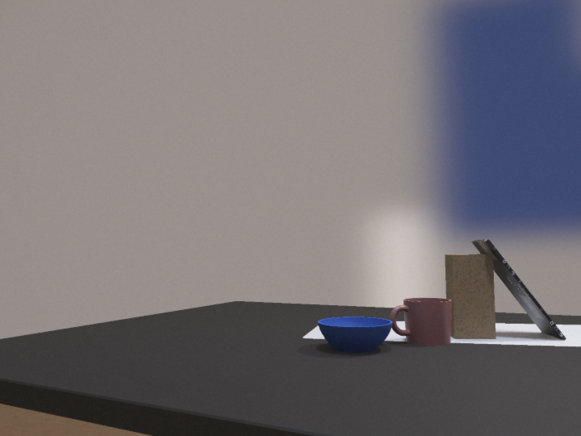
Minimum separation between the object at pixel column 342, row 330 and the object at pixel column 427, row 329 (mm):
11
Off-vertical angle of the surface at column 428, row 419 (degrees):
90
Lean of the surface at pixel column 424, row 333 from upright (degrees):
3
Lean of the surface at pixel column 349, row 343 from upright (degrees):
37
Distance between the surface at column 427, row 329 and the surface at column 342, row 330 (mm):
153
